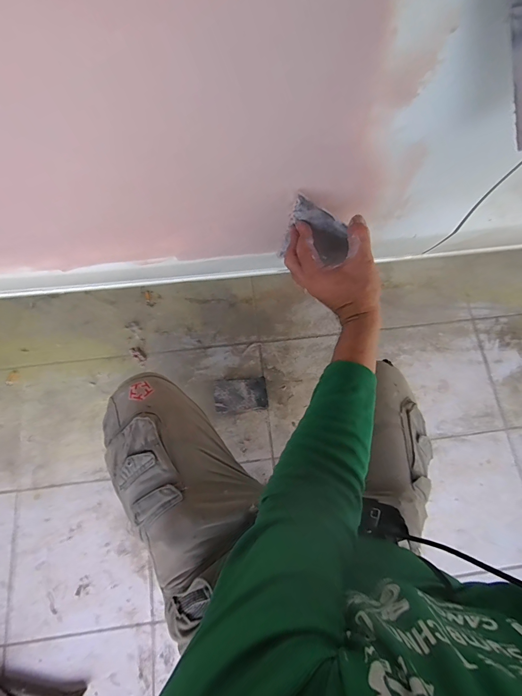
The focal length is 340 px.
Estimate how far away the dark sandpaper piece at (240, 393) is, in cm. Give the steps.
Endpoints: (213, 398), (267, 395)
Actual size: about 13.6 cm
Size in the image = sqrt((267 - 213)^2 + (398 - 395)^2) = 54 px
Distance = focal length * actual size / size in the image = 340 * 13.6 / 54 = 85.6 cm
